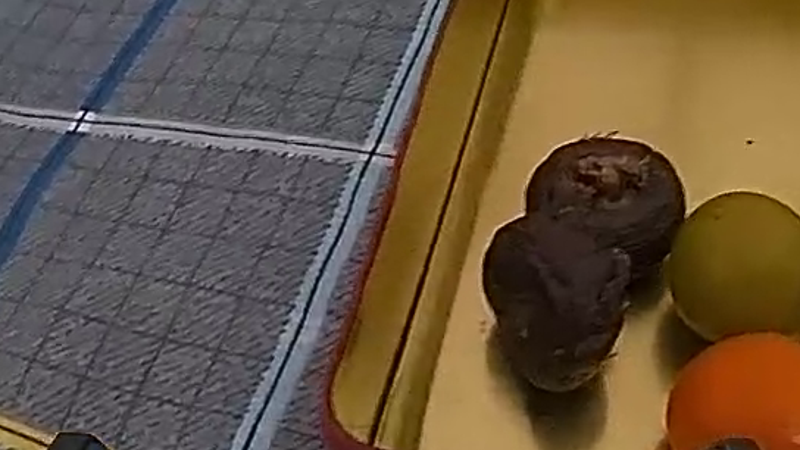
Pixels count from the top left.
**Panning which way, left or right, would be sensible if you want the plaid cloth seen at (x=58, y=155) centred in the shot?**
left

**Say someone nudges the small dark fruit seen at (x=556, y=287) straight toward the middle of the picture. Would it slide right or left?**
left

